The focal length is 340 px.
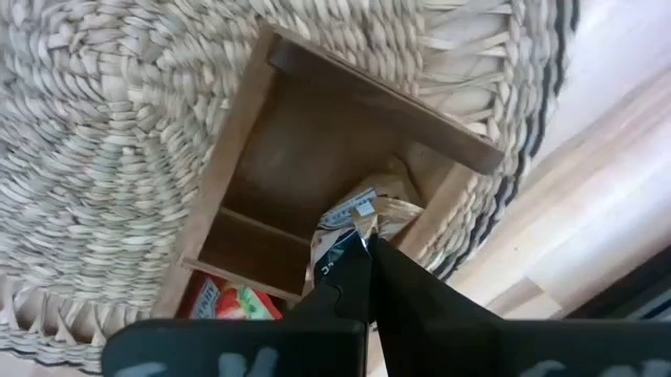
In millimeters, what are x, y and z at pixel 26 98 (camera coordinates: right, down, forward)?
(-126, -38, 137)

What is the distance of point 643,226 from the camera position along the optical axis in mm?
189

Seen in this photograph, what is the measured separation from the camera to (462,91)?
0.148 meters

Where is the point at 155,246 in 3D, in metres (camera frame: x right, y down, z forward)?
(-0.091, 0.028, 0.171)

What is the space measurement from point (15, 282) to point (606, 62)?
307mm

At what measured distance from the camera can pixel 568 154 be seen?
167mm

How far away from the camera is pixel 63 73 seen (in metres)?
0.134

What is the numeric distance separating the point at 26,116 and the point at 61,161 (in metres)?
0.021

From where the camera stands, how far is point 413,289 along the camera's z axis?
7.0cm

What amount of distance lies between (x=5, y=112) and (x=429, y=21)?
177 millimetres

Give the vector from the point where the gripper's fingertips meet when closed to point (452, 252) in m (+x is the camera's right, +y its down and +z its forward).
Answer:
(0.052, 0.015, 0.075)

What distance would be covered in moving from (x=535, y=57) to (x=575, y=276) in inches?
5.39

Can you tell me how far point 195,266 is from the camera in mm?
120

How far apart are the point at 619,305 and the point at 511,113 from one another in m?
0.148

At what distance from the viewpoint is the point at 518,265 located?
0.196 meters

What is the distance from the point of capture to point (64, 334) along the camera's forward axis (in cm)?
19.1

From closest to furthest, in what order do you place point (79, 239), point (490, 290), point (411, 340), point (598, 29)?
point (411, 340) < point (598, 29) < point (79, 239) < point (490, 290)

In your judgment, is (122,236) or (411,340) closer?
(411,340)

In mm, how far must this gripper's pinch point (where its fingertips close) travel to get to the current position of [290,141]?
66

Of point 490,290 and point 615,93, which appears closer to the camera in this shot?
point 615,93

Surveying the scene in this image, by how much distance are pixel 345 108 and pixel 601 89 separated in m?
0.119

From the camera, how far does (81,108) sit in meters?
0.140

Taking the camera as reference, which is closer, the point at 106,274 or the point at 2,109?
the point at 2,109

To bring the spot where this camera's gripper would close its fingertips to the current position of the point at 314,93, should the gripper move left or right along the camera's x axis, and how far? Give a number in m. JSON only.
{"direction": "left", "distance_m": 0.020}

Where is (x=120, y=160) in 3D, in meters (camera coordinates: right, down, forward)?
(-0.096, -0.013, 0.150)

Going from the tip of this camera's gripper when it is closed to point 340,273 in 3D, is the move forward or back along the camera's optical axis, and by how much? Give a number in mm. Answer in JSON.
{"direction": "back", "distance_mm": 31}

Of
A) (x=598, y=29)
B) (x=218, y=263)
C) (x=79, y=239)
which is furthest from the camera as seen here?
(x=79, y=239)
